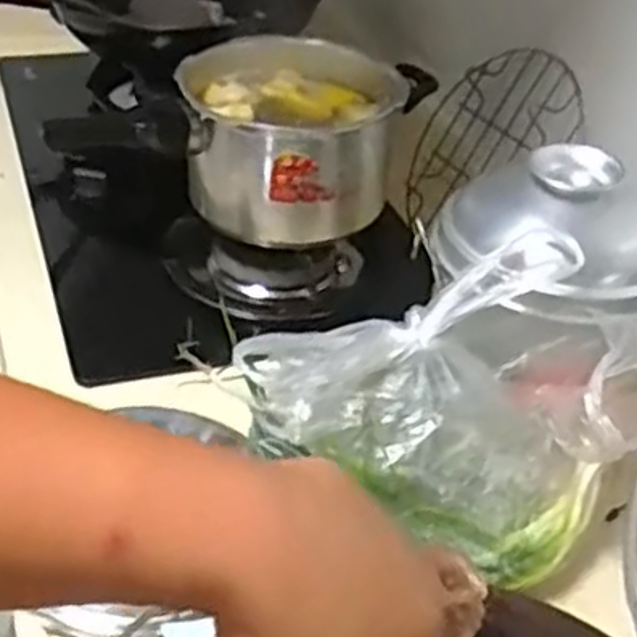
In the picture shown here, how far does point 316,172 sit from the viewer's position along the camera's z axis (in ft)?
2.918

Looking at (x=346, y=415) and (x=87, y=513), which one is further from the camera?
(x=346, y=415)

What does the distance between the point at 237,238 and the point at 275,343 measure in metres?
0.295

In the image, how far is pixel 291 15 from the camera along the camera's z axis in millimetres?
1431

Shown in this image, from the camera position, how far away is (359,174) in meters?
0.906

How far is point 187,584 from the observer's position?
31.6cm

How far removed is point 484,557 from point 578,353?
0.531ft

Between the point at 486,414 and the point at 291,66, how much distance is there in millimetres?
471

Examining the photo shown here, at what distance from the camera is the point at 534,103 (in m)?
1.024

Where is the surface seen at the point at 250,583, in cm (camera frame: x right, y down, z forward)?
(-2.3, 8.8, 31.9)

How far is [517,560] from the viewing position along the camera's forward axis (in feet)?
2.250

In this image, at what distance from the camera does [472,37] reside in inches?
68.42

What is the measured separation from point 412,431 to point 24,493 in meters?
0.419

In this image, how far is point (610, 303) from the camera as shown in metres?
0.724

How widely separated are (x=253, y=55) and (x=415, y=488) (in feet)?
1.679

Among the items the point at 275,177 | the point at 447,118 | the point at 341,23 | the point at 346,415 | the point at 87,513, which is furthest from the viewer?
the point at 341,23

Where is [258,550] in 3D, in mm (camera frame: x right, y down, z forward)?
(-20, 77, 320)

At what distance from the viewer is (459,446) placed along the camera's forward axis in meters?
0.693

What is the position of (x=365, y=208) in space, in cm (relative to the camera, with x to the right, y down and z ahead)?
(4.5, -10.5, 93.2)

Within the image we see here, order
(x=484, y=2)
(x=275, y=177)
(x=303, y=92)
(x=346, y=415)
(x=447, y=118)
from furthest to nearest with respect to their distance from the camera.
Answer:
1. (x=484, y=2)
2. (x=447, y=118)
3. (x=303, y=92)
4. (x=275, y=177)
5. (x=346, y=415)

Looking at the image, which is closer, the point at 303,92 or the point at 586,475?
the point at 586,475

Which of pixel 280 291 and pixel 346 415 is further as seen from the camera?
pixel 280 291

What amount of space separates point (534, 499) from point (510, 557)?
45 millimetres
